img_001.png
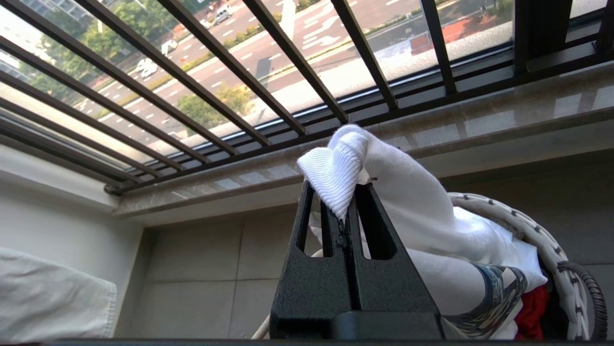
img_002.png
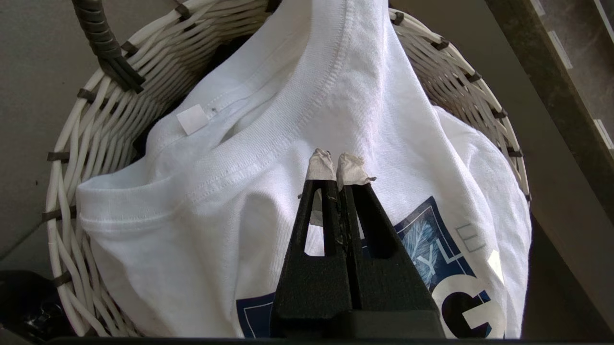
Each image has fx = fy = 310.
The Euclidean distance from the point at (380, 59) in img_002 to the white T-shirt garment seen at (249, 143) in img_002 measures 3.5 inches.
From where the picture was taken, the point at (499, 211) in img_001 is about 19.3 inches away.
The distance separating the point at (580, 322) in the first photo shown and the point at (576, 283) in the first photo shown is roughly 1.9 inches.
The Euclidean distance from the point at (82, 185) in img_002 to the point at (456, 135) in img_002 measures 9.7 inches.
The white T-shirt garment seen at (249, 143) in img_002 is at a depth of 6.8 inches.
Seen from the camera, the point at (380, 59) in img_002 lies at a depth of 6.9 inches.
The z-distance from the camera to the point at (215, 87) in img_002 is 7.8 inches.
